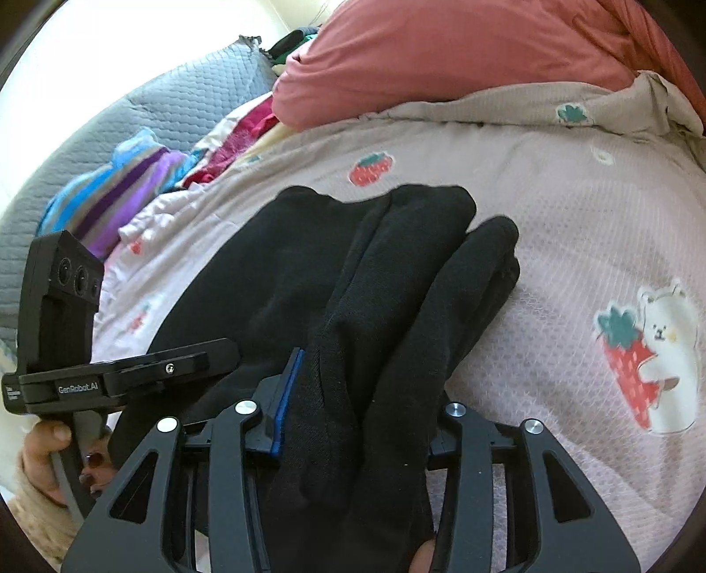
In this image, which is closer: the surface at (198, 229) or the surface at (273, 74)?
the surface at (198, 229)
What's the depth of the surface at (531, 213) in this frame?
16.4cm
Let me know the depth of the surface at (304, 148).
37.7cm
How far off is the surface at (479, 397) from whoever took this picture?
11.3cm
